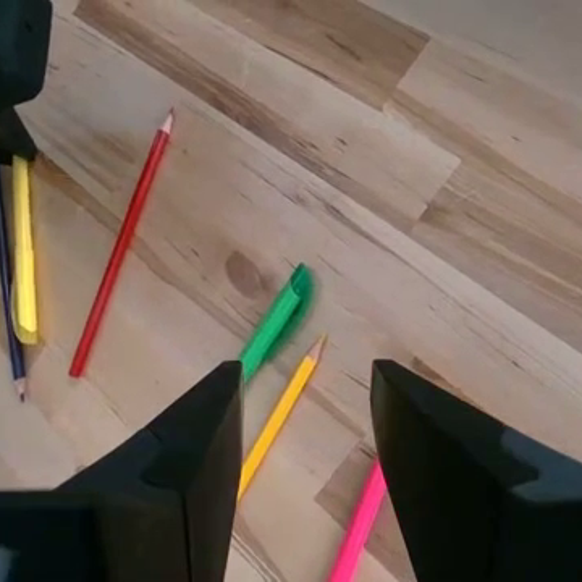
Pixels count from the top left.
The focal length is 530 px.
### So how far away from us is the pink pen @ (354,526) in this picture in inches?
10 inches.

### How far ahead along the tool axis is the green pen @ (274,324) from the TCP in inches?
6 inches.

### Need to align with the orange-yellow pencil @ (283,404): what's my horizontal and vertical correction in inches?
0 inches to the left, 4 inches down.

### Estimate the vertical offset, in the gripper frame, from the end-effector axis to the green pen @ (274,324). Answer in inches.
It's 2 inches down.

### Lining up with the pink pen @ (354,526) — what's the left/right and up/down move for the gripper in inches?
1 inch to the right, 5 inches down.

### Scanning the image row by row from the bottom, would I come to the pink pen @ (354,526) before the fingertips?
Yes.

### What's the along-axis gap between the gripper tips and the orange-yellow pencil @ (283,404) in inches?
5 inches.

